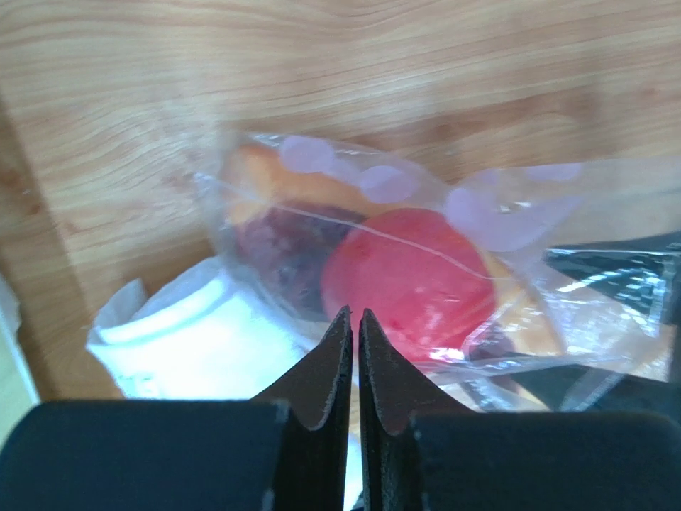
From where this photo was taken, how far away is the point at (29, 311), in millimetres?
274

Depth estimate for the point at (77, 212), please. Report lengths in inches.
10.1

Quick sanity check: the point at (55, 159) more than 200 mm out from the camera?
yes

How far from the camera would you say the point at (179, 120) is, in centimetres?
24.4

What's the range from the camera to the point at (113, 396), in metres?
0.305

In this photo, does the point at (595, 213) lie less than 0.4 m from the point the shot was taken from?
yes

